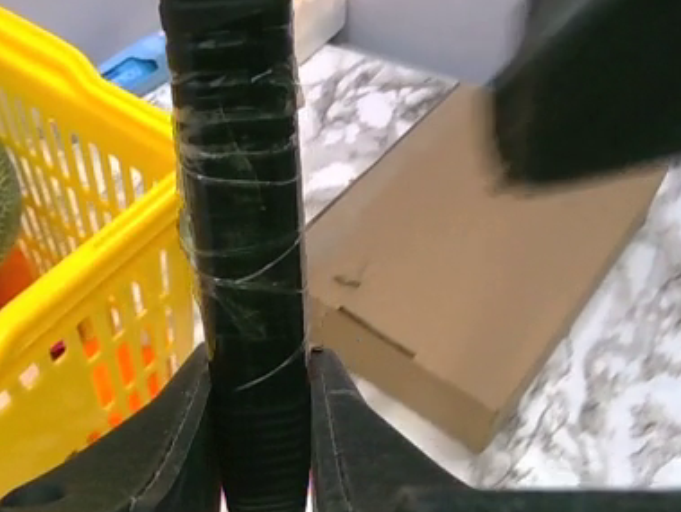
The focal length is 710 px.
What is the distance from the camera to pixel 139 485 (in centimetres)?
7.5

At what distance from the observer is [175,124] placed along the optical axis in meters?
0.10

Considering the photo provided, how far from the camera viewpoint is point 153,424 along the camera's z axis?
0.319 ft

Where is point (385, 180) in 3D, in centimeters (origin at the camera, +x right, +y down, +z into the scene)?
(3.4, -5.7, 54.4)

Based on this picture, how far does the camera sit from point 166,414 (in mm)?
100

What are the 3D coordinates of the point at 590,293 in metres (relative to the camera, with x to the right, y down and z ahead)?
(0.183, 0.028, 0.526)

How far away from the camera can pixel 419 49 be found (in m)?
0.78

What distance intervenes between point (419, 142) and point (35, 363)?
0.37 meters

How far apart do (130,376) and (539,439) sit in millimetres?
276

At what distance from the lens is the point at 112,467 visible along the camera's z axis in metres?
0.08

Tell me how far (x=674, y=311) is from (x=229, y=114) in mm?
530

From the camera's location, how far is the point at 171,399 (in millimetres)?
108

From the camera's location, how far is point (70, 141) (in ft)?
1.21

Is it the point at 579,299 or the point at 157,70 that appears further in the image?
the point at 157,70

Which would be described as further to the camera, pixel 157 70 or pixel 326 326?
pixel 157 70

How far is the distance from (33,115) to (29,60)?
3.3cm

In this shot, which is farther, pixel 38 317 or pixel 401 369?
pixel 401 369

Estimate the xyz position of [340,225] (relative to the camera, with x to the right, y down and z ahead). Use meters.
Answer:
(-0.001, -0.022, 0.516)

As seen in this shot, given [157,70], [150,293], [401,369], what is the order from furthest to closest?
[157,70] > [401,369] > [150,293]

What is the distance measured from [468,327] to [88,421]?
0.24m

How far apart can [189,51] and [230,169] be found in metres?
0.02

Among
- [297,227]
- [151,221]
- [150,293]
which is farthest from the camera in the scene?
[150,293]

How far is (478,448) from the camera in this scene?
0.47 metres
